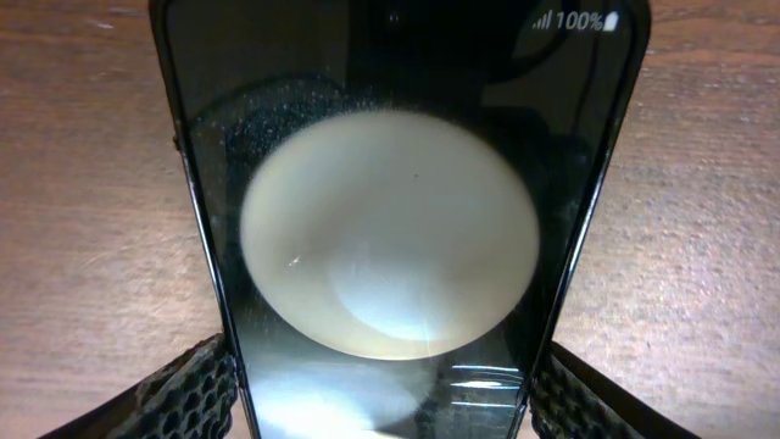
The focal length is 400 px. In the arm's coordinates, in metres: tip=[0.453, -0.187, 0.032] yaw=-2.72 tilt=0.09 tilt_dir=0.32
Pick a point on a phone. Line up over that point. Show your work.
Phone: at (513, 68)
Going straight down, the gripper lands at: (386, 360)
Error right in the picture ≈ 0.020 m
Error up in the picture ≈ 0.067 m
Picture right, in the arm's axes = (cos(yaw), sin(yaw)) = (cos(-2.72), sin(-2.72)) = (-0.912, -0.409)
Picture up, in the arm's axes = (-sin(yaw), cos(yaw)) = (0.409, -0.912)
Move = error right * picture right + error up * picture up = 0.020 * (-0.912, -0.409) + 0.067 * (0.409, -0.912) = (0.009, -0.069) m
Goal = tip + move = (0.453, -0.187) + (0.009, -0.069) = (0.462, -0.256) m
Distance to move = sqrt(0.009^2 + (-0.069)^2) = 0.070 m
Lined up before the move (within 0.02 m)? 0.070 >= 0.02, so no
